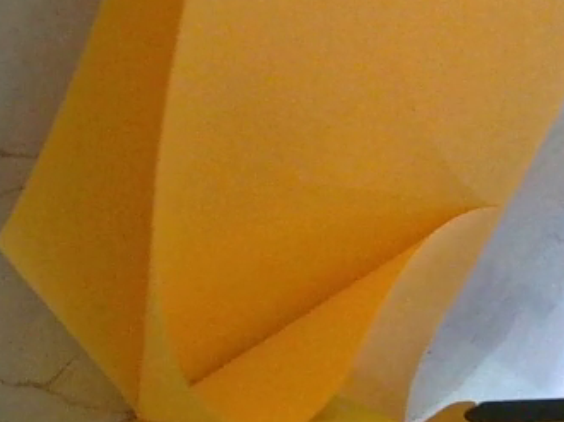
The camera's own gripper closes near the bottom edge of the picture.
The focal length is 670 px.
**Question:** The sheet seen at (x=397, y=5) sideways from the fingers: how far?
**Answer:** 1.6 cm to the right.

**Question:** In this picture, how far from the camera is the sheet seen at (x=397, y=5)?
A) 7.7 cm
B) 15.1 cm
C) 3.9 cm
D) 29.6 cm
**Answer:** A)

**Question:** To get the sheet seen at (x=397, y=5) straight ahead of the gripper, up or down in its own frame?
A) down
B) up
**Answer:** B)

